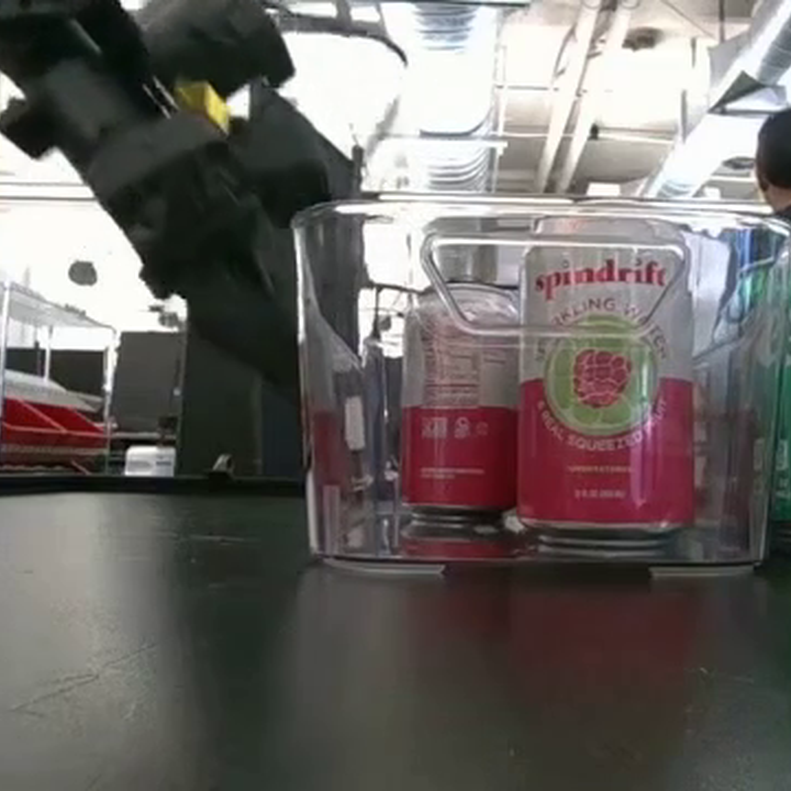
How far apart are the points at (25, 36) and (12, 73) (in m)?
0.02
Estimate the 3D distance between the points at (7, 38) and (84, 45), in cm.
3.6
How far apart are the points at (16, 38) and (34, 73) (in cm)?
1.8
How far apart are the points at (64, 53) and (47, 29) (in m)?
0.01
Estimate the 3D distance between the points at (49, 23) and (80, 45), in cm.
1.9
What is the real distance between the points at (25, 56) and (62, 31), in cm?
2.2
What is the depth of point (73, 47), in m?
0.38
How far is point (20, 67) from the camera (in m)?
0.37
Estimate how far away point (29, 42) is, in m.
0.37
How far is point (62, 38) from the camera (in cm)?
37.2
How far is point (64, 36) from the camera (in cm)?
37.3
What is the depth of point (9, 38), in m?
0.37
